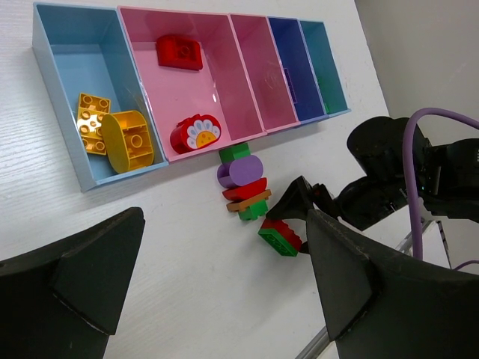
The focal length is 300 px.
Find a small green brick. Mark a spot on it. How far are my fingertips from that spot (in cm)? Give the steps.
Where the fingertips would meet: at (223, 215), depth: about 14.9 cm
Small green brick: at (238, 151), depth: about 41.8 cm
Forward = object depth - fingertip depth = 41.8 - 14.9 = 26.9 cm
Right of the fingertips: about 1.2 cm
Down from the fingertips: about -6.0 cm
Distance = sqrt(forward^2 + right^2 + down^2) = sqrt(26.9^2 + 1.2^2 + (-6.0)^2) = 27.6 cm
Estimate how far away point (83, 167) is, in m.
0.282
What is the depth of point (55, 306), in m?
0.079
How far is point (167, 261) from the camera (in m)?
0.367
